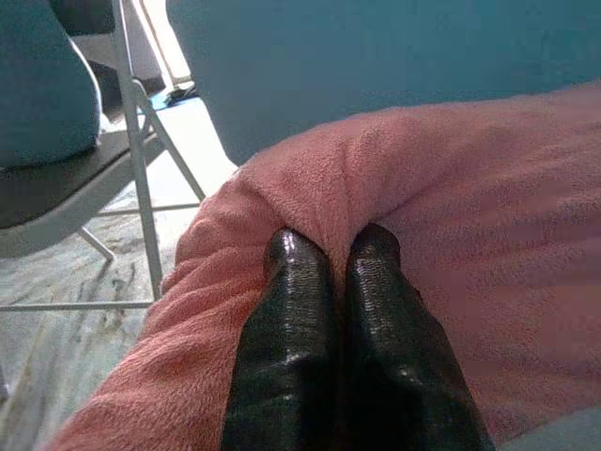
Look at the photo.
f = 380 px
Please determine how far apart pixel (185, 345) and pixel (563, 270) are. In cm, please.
9.1

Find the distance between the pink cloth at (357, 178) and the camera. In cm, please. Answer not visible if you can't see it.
9.2

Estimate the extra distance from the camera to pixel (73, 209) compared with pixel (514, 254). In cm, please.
41.5

